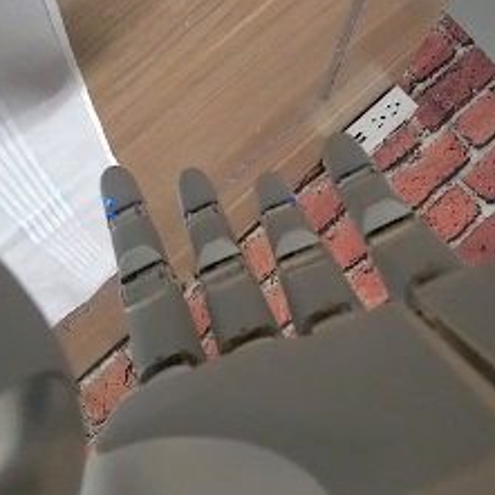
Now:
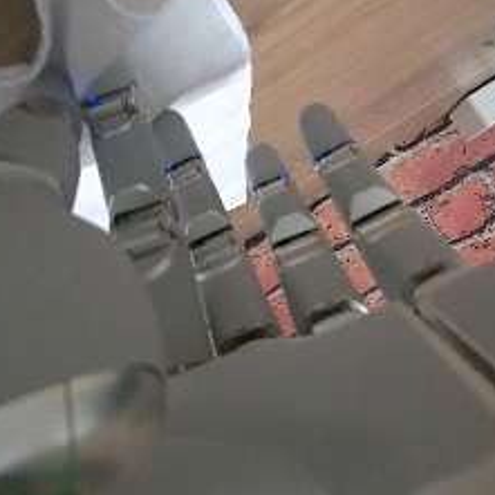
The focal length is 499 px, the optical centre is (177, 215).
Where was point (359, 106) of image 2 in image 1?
[225, 158]
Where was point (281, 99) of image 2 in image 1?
[143, 158]
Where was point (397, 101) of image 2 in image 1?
[262, 152]
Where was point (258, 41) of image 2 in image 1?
[104, 109]
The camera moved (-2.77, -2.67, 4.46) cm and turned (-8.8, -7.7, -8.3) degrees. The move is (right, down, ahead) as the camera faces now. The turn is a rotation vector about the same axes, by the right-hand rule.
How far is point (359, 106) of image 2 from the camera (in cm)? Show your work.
Match in image 1: (225, 158)
Lens distortion: small, but non-square pixels can throw off triangulation
Depth by eye ≈ 39.7 cm
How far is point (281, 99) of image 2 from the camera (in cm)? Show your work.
Match in image 1: (143, 158)
Lens distortion: small, but non-square pixels can throw off triangulation
Depth by eye ≈ 29.0 cm
